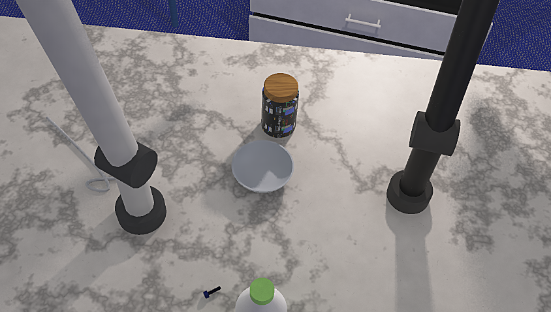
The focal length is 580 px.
- depth from camera for the point at (429, 80)
(Unit: centimetres)
- 119.6 cm
- I want to know how far the jar at (279, 105) is from the camera. (Unit: centimetres)
- 101.2 cm
- Report the depth value at the bowl at (262, 166). (Unit: centimetres)
- 104.8 cm
- What's the distance from my viewpoint to the point at (394, 209)? (Unit: centimetres)
- 101.0 cm
- How far back from the lens is the point at (412, 175)? (Unit: centimetres)
- 94.0 cm
